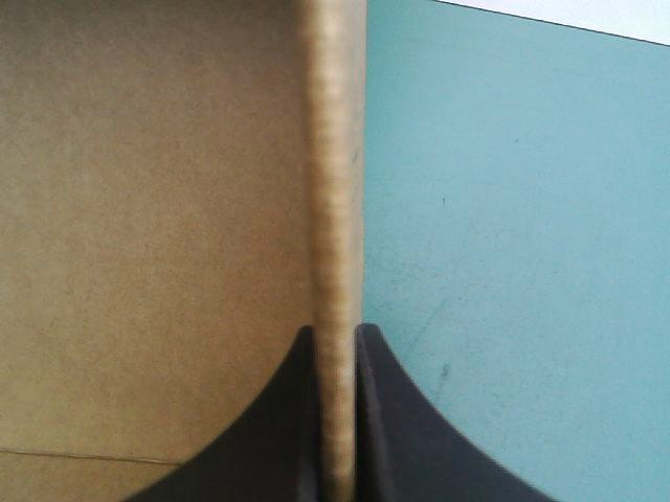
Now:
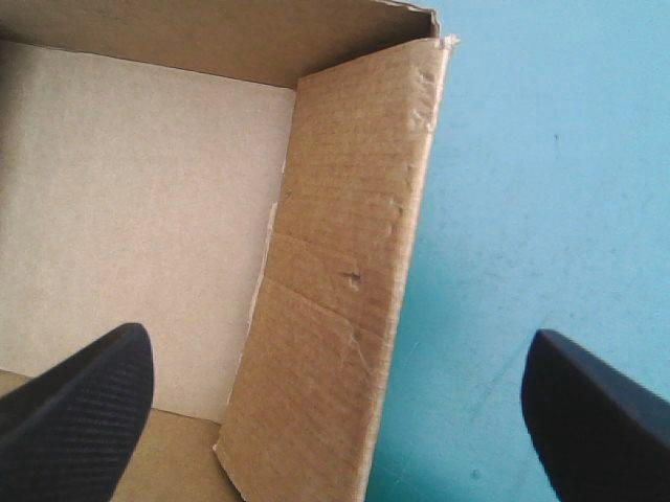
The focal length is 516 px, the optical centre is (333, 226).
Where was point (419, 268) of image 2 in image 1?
[368, 273]
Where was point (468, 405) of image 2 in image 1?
[400, 355]
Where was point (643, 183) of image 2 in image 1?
[494, 223]
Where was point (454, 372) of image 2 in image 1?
[391, 335]
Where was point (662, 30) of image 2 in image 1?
[497, 145]
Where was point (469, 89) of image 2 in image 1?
[395, 176]
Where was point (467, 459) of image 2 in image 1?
hidden
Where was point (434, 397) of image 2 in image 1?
hidden
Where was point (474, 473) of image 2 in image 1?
hidden
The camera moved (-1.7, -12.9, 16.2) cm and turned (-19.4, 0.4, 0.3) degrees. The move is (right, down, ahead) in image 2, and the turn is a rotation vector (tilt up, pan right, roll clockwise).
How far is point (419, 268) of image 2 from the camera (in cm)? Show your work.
In image 1: (368, 273)
Lens distortion: small
Corrected for the turn = (368, 273) rotated by (19.4, -0.4, -0.3) degrees = (365, 95)
Disparity in y = 95 - 268 = -173 px
Pixels from centre = 95 - 226 = -131 px
Depth = (focal length * move down - pixels from centre * move ahead) / disparity = (516 * (-12.9) - (-131) * 16.2) / (-173) = (-6656.4 - (-2122.2)) / (-173) = -4534.2 / (-173) = 26.2 cm
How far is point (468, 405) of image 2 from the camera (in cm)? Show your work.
In image 1: (400, 355)
Lens distortion: small
Corrected for the turn = (400, 355) rotated by (19.4, -0.4, -0.3) degrees = (395, 177)
Disparity in y = 177 - 405 = -228 px
Pixels from centre = 177 - 226 = -49 px
Depth = (focal length * move down - pixels from centre * move ahead) / disparity = (516 * (-12.9) - (-49) * 16.2) / (-228) = (-6656.4 - (-793.8)) / (-228) = -5862.6 / (-228) = 25.7 cm
